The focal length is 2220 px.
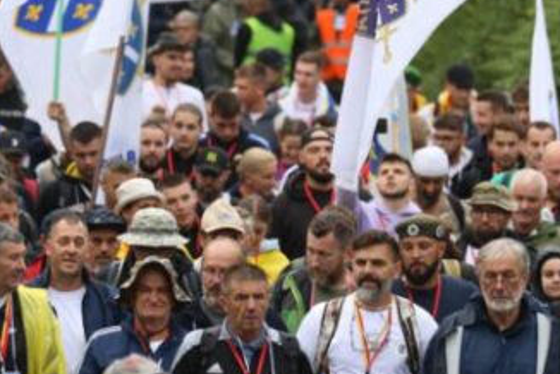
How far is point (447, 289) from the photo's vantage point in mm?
11339

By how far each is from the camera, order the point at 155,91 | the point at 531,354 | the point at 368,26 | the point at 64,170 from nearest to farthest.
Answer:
the point at 531,354 < the point at 368,26 < the point at 64,170 < the point at 155,91

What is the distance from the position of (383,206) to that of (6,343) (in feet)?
12.1

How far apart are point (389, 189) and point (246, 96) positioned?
5626 mm

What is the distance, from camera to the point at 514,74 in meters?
23.7

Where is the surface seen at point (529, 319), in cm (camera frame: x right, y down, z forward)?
(112, 60, 998)

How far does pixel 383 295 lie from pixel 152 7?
1518 centimetres

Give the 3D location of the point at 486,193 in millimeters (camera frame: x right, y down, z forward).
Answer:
(1204, 36, 12957)

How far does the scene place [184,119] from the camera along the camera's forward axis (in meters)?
15.5

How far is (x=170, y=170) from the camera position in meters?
15.6

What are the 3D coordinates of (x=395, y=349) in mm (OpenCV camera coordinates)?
(546, 764, 10448)

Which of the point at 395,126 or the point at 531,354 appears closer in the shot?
the point at 531,354

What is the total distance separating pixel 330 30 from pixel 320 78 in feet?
14.4

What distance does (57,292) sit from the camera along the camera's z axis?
1116 centimetres

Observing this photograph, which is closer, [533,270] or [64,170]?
[533,270]

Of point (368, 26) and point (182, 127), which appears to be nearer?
point (368, 26)

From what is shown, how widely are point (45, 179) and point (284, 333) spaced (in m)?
5.66

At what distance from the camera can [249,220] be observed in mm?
12758

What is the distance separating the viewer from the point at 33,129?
1821cm

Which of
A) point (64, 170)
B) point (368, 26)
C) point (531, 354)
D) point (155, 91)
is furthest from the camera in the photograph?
point (155, 91)

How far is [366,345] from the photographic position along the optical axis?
10.4 meters

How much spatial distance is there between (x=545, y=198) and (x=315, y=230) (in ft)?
10.2

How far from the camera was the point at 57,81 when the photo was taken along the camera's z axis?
16.0m
